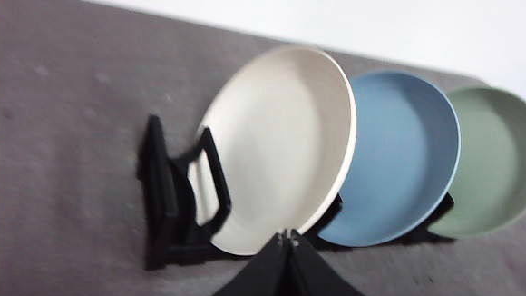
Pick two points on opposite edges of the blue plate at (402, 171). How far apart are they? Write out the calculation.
Actual size ~ 18.0 cm
Edge pixels: (379, 242), (413, 77)
Apparent size = sqrt((413 - 379)**2 + (242 - 77)**2) = 168 px
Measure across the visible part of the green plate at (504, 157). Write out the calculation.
Actual size ~ 17.6 cm
Edge pixels: (484, 233), (505, 91)
Apparent size = sqrt((505 - 484)**2 + (233 - 91)**2) = 144 px
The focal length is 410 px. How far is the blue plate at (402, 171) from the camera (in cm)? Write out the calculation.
Distance = focal length * actual size / apparent size = 410 * 18.0 / 168 = 43.9 cm
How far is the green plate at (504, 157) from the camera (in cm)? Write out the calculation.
Distance = focal length * actual size / apparent size = 410 * 17.6 / 144 = 50.1 cm
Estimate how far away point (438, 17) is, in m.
0.903
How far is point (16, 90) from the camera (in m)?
0.453
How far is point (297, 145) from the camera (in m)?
0.390
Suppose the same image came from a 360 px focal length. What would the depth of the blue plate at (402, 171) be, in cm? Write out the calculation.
Distance = focal length * actual size / apparent size = 360 * 18.0 / 168 = 38.6 cm
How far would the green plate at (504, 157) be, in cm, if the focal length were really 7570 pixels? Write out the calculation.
Distance = focal length * actual size / apparent size = 7570 * 17.6 / 144 = 925.2 cm
